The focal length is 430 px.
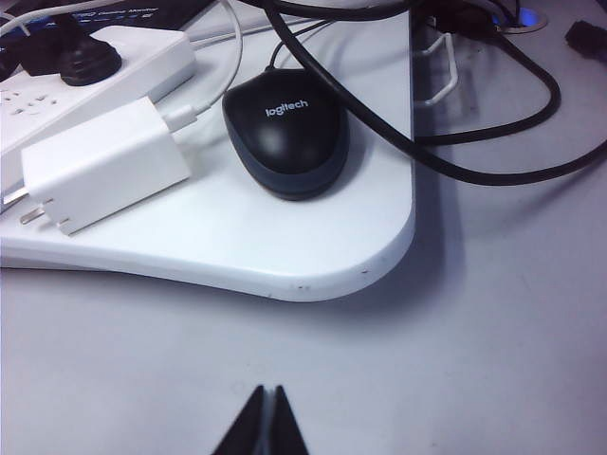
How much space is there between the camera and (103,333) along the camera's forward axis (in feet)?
0.768

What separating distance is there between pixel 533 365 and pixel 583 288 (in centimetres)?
5.5

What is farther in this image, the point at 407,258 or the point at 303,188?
the point at 407,258

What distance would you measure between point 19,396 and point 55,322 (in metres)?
0.043

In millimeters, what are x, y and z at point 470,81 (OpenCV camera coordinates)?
(140, -126, 376)

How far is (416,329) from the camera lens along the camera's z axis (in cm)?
21.4

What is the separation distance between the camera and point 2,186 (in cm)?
22.5

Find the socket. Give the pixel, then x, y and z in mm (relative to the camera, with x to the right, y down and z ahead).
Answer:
(36,107), at (-155, -67, 246)

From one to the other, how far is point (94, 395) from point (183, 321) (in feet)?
0.173

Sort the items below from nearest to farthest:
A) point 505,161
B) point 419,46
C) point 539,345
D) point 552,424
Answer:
point 552,424, point 539,345, point 505,161, point 419,46

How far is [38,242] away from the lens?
0.700ft

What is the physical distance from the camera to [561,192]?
268mm

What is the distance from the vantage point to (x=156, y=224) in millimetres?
208

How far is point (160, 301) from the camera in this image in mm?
245

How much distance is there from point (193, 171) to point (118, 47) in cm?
12.9

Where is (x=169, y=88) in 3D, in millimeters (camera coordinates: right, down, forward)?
(-95, -94, 296)

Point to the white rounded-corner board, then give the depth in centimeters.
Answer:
[312,257], 18.0 centimeters

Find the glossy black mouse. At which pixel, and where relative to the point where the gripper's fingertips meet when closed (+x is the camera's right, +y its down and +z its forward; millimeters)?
(286, 133), offset (-1, -79, 100)

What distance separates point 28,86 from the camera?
266 millimetres

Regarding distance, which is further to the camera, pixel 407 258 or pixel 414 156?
pixel 407 258
